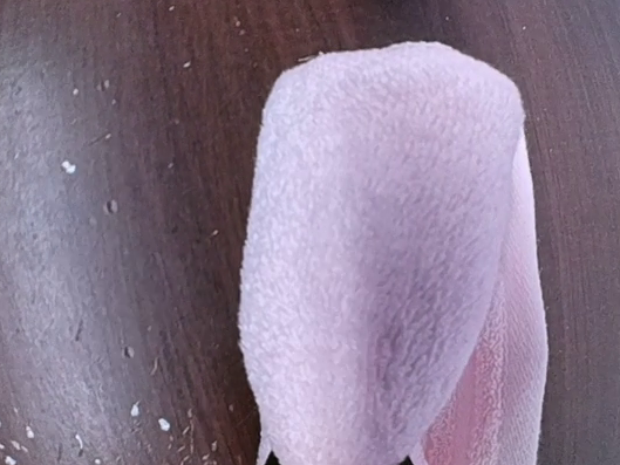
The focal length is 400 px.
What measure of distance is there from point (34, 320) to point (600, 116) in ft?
0.811

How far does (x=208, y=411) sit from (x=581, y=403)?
16.5 cm

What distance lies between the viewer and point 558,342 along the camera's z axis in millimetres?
141

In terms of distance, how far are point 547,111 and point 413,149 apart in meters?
0.113

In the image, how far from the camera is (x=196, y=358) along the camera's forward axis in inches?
4.35

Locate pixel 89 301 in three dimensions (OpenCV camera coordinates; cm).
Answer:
(-6.5, 2.0, 10.4)

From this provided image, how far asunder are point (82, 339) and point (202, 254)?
4.6 cm

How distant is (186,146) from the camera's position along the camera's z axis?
0.367ft

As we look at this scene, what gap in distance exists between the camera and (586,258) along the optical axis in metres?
0.146

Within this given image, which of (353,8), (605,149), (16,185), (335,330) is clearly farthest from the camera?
(605,149)

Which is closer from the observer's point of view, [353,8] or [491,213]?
[491,213]

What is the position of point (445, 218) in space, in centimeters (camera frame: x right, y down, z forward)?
(2.6, -0.3, 7.4)

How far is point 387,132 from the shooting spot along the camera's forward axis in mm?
74

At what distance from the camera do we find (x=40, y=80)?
0.332 feet

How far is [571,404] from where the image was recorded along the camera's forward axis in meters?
0.144

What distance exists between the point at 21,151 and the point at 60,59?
3.2 cm

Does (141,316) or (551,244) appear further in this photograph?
(551,244)

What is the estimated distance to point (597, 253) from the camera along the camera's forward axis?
0.487ft

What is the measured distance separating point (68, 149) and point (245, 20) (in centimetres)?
6.9

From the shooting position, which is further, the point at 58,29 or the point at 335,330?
the point at 58,29

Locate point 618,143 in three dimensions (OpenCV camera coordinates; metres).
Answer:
(0.156, -0.045, 0.156)

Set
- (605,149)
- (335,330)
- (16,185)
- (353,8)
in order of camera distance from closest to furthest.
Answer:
(335,330) < (16,185) < (353,8) < (605,149)

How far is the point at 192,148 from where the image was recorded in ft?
0.368
